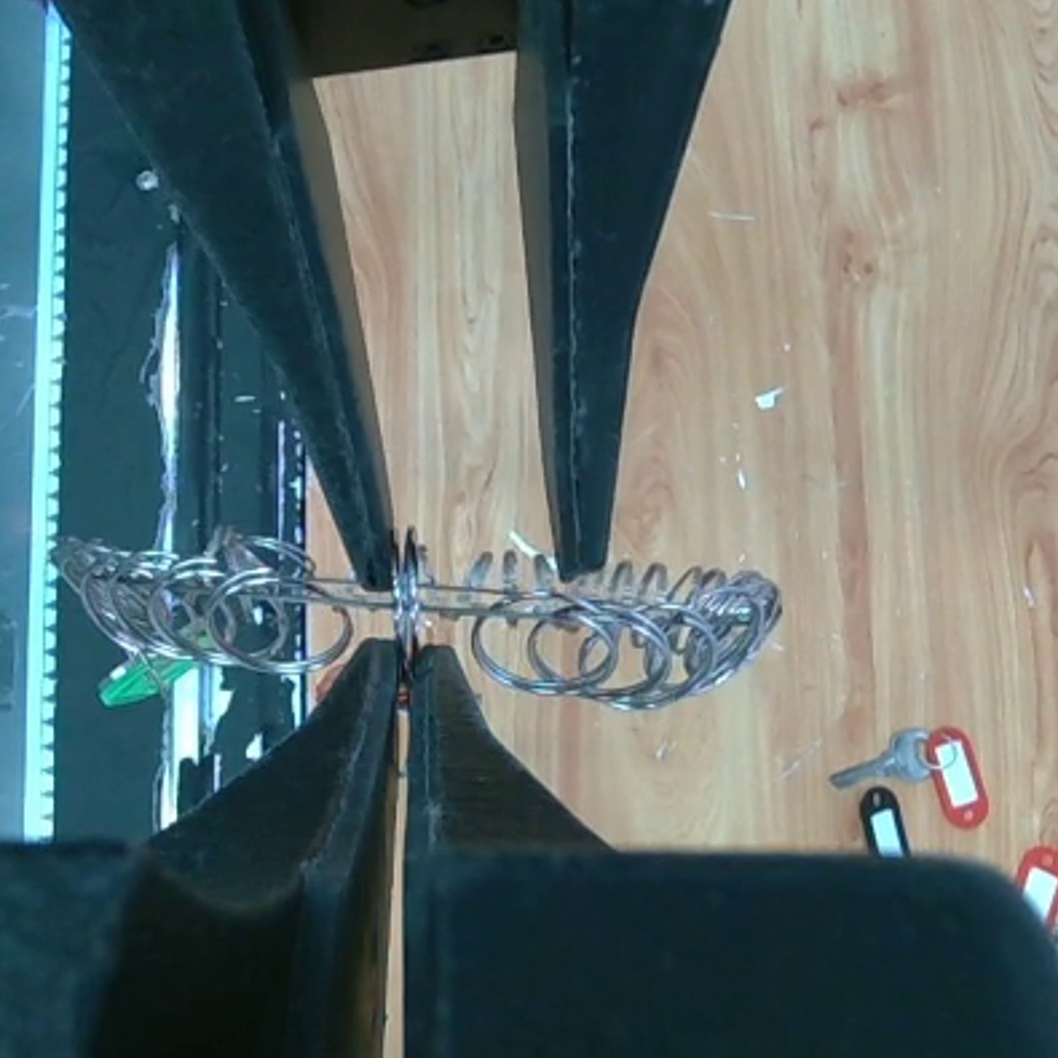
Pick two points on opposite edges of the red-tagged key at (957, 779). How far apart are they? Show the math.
Actual size ≈ 4.8 cm
Edges: (941, 730), (973, 827)
Size in the image = √((973 - 941)² + (827 - 730)²) = 102 px
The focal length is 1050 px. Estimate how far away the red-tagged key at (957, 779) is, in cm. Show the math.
Distance from the camera = focal length × actual size / size in the image = 1050 × 4.8 / 102 = 49.4 cm
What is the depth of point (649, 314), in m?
0.515
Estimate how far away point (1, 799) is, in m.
0.487
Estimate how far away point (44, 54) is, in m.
0.518
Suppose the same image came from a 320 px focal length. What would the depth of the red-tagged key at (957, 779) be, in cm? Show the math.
Distance from the camera = focal length × actual size / size in the image = 320 × 4.8 / 102 = 15.1 cm
